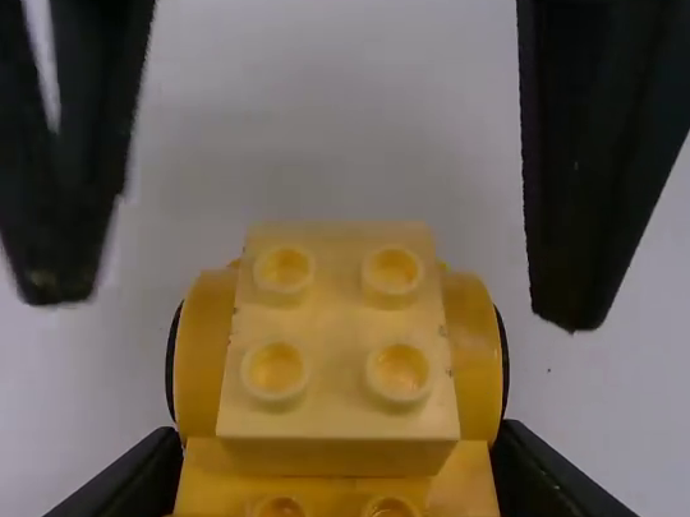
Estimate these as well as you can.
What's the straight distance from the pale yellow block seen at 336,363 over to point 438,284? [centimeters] 2.1 cm
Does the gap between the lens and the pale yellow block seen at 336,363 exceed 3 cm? Yes
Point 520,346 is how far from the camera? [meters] 0.121 m
